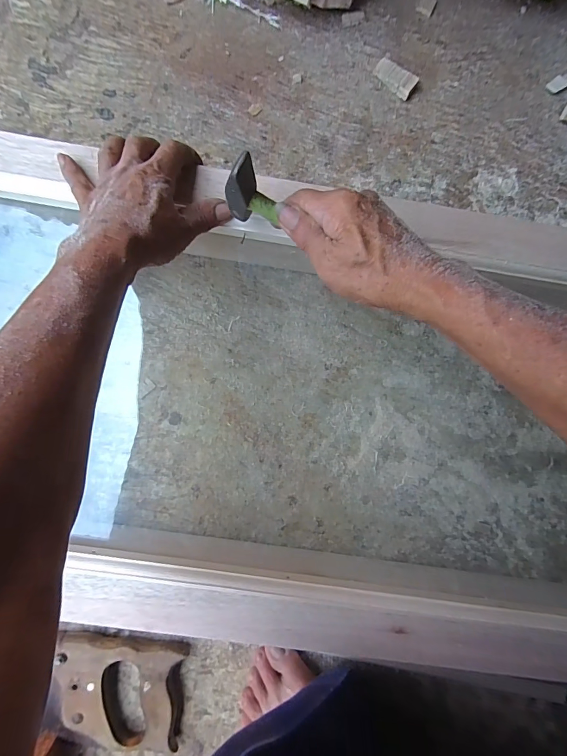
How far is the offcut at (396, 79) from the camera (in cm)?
48.1
